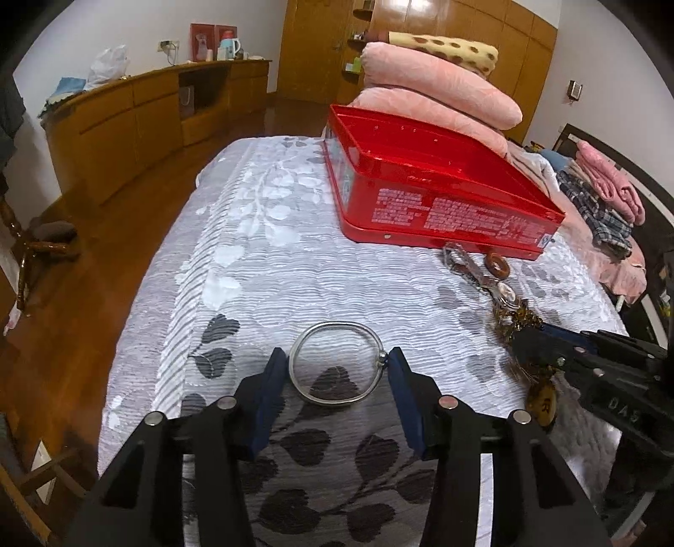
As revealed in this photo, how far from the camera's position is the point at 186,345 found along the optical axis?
0.117 m

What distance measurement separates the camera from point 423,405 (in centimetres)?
7.7

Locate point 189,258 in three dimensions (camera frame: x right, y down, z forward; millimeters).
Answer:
(-102, -20, 157)

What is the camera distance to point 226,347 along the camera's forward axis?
0.122 metres

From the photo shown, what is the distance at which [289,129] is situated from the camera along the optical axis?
6.121 feet

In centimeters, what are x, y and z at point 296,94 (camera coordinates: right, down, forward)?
(-59.9, -282.1, 297.8)

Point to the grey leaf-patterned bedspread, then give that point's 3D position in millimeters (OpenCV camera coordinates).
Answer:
(236, 269), at (-65, -11, 157)

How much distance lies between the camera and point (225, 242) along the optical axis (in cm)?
17.2

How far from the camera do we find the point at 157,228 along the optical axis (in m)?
0.881

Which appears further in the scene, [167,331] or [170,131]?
[170,131]

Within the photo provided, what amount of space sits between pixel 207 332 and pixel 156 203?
1242 mm

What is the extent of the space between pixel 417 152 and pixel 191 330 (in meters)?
0.387

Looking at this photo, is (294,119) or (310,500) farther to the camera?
(294,119)

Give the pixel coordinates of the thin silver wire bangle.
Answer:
(337, 364)

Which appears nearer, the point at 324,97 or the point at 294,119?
the point at 294,119

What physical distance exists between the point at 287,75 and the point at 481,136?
3.454m

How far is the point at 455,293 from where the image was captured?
17.7 centimetres

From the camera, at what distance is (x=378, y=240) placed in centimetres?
19.6

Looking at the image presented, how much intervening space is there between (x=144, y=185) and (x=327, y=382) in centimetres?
153.9
